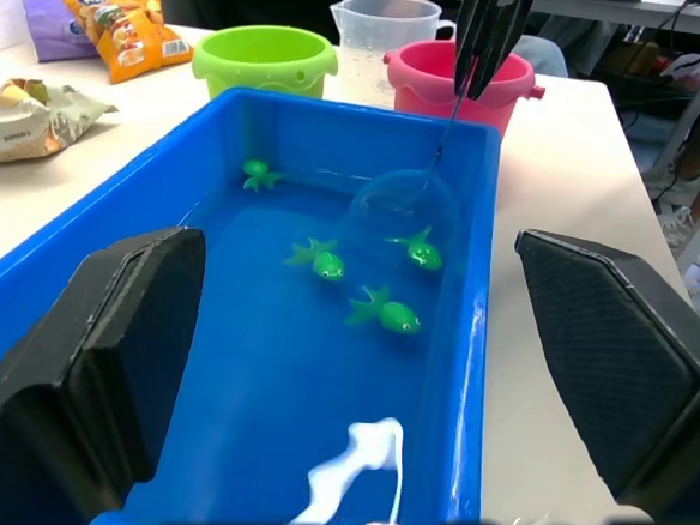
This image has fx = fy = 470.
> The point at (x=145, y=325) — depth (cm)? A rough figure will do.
It's about 6 cm away.
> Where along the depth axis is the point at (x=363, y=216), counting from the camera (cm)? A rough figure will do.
Close to 32 cm.
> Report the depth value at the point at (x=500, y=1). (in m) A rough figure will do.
0.23 m or so.
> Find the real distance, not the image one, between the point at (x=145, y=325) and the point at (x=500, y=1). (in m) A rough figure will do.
approx 0.24 m
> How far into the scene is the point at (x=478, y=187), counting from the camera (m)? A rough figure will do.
The depth is 0.24 m.
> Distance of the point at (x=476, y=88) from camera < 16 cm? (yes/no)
No
